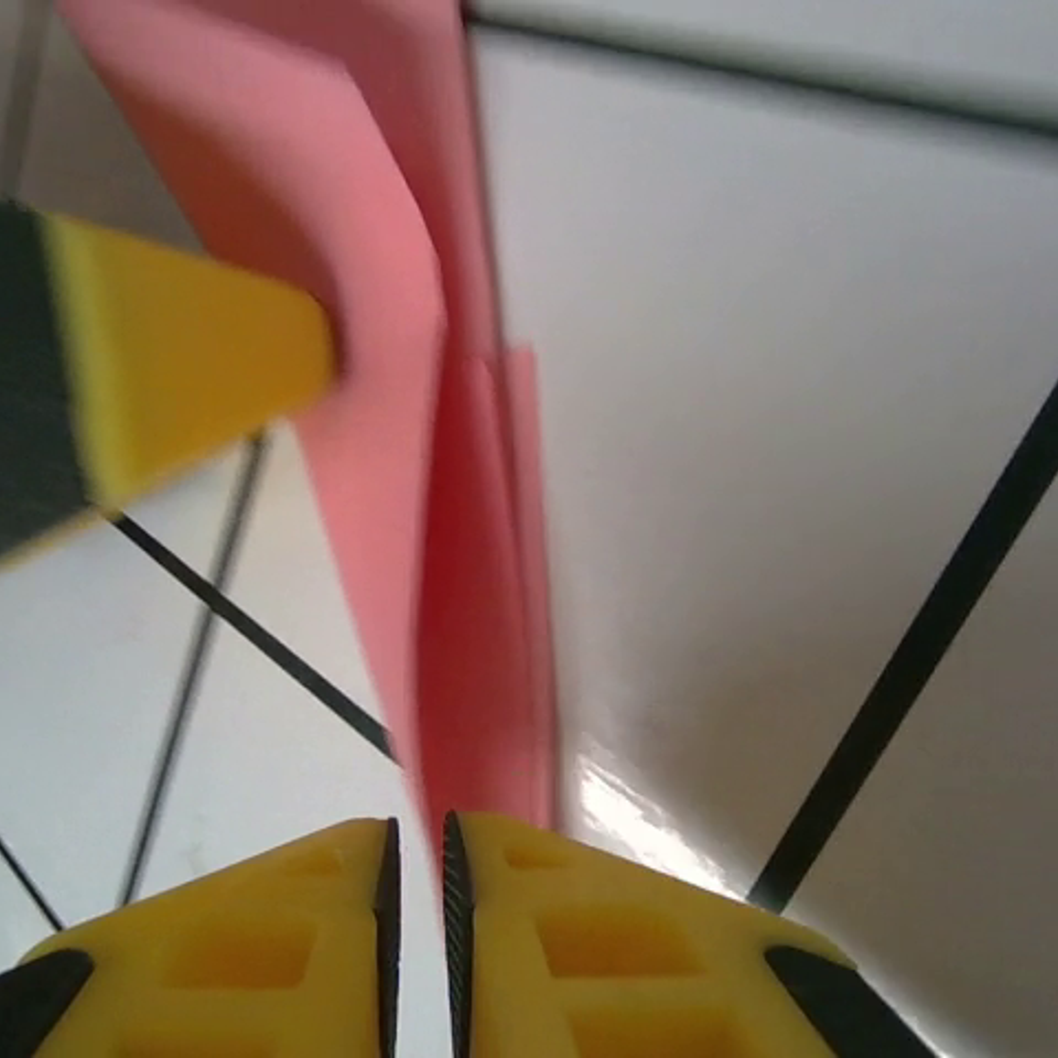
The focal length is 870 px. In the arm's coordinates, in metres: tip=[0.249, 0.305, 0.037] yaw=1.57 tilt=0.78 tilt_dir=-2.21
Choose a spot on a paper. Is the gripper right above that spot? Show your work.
Paper: at (305, 131)
Spot straight below the gripper: (561, 788)
Gap right in the image ~ -0.038 m
Gap up in the image ~ 0.095 m
Image right, in the arm's axes = (cos(yaw), sin(yaw)) = (cos(1.57), sin(1.57)) = (0.001, 1.000)
Image up, in the arm's axes = (-sin(yaw), cos(yaw)) = (-1.000, 0.001)
Move = gap right * image right + gap up * image up = -0.038 * (0.001, 1.000) + 0.095 * (-1.000, 0.001) = (-0.095, -0.038) m
New position = tip + move = (0.249, 0.305) + (-0.095, -0.038) = (0.154, 0.267) m
Distance to move = sqrt((-0.095)**2 + (-0.038)**2) = 0.102 m
Lined up (within 0.02 m)? 0.102 >= 0.02, so no
